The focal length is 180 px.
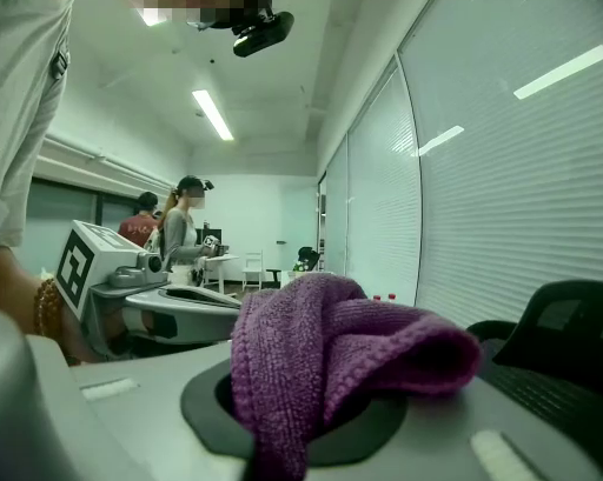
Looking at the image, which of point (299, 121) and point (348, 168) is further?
point (299, 121)

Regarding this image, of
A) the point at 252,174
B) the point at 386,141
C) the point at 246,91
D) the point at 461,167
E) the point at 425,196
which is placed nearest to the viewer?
the point at 461,167

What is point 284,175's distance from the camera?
3.488 m

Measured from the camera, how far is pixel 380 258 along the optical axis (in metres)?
1.082

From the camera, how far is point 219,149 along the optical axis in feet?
11.229

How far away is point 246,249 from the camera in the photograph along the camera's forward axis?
3503mm

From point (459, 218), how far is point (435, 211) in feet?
0.443

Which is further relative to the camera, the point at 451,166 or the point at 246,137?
the point at 246,137

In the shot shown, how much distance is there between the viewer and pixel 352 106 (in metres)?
1.553

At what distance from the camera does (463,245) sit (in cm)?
51.1

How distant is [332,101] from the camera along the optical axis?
222.8 centimetres

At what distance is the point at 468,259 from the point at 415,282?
11.46 inches

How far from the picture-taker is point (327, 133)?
2557 mm

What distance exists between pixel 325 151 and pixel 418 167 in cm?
228.1

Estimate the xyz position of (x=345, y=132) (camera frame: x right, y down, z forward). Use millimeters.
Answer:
(493, -1222, 1797)

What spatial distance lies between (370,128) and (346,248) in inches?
43.25

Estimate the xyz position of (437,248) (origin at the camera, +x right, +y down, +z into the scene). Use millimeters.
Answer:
(575, 31, 640)
